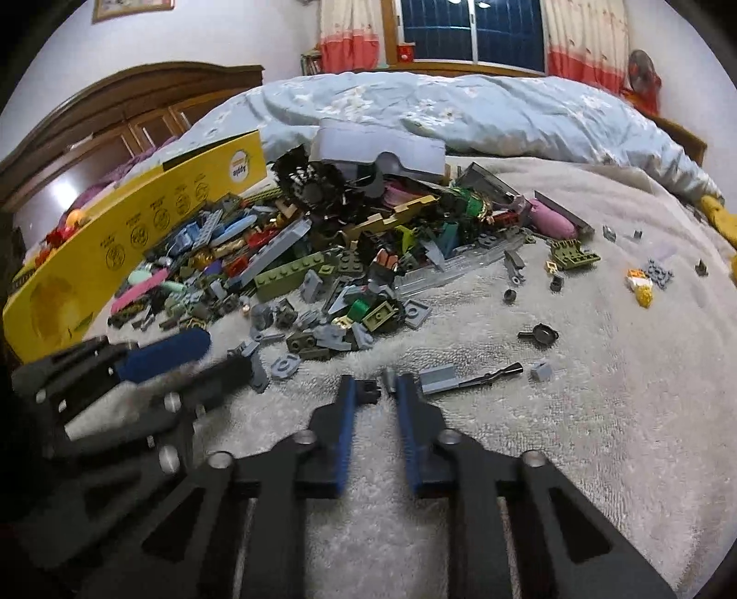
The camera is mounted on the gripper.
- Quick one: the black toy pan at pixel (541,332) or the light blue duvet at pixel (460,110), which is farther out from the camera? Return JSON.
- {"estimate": "light blue duvet"}
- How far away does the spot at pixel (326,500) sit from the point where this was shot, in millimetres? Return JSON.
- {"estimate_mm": 87}
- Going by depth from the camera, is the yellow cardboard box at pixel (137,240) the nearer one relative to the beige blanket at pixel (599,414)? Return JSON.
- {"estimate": false}
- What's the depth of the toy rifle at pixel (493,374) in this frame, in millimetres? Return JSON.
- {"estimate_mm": 116}
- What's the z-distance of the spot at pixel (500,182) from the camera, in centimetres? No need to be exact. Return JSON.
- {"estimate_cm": 19}
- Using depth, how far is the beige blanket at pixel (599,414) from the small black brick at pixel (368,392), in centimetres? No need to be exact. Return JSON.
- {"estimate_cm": 11}
